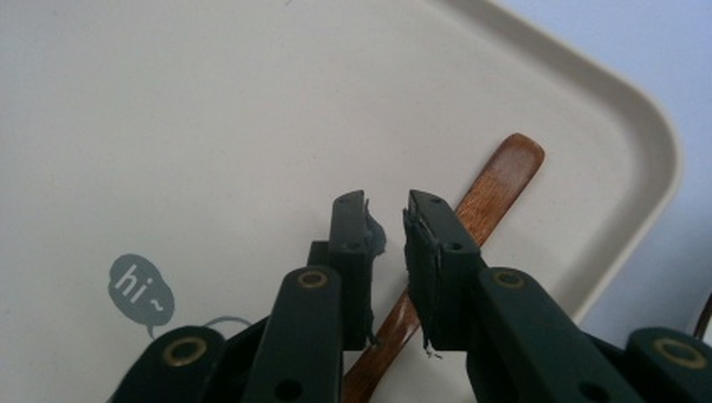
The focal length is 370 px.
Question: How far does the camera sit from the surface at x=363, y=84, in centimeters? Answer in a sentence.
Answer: Looking through the camera, the surface at x=363, y=84 is about 15.7 cm away.

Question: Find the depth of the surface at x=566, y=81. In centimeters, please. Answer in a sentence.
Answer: The camera is separated from the surface at x=566, y=81 by 14.9 cm.

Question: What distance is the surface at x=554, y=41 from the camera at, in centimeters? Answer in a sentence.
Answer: Measured from the camera, the surface at x=554, y=41 is 14.6 cm away.

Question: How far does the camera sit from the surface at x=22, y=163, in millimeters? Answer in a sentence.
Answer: The distance between the lens and the surface at x=22, y=163 is 156 mm.

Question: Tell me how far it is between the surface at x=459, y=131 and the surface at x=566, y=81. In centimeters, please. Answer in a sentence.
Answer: Between the surface at x=459, y=131 and the surface at x=566, y=81, the distance is 5.0 cm.

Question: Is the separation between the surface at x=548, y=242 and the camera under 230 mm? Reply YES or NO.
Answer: YES.

